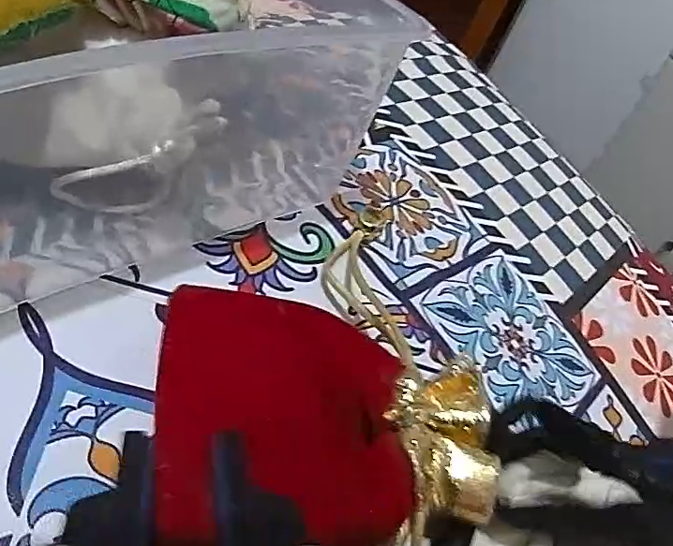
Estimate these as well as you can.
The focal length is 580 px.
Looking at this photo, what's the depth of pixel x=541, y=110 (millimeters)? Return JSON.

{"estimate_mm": 1216}

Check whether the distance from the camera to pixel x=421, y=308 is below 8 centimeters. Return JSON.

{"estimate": false}

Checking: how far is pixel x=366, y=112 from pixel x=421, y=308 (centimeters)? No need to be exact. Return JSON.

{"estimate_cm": 6}

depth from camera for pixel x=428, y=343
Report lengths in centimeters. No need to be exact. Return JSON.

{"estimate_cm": 18}

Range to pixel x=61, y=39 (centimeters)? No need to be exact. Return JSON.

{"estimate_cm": 13}

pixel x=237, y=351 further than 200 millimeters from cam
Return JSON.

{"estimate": false}

